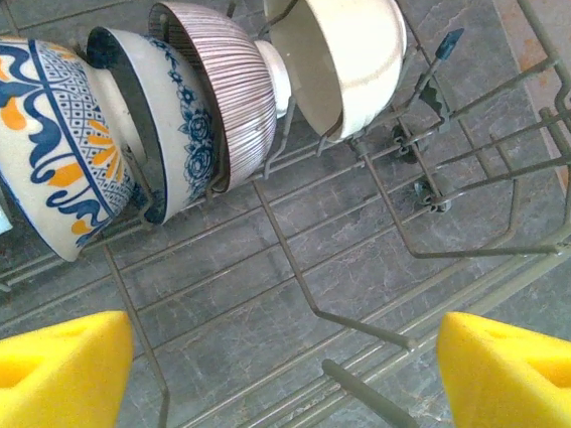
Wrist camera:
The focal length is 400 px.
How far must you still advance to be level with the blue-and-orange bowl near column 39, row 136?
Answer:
0.080 meters
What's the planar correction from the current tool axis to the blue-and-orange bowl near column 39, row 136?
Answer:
0.098 meters to the left, 0.021 meters up
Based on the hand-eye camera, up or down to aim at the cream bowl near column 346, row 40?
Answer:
up
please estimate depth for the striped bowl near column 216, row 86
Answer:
0.182 meters
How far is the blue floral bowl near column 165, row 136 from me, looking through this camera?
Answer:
0.183 meters
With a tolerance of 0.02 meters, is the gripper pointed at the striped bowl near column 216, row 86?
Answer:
no
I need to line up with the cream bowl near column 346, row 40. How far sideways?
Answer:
0.031 meters to the right
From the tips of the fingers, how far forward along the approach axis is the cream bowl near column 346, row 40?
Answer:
0.143 meters
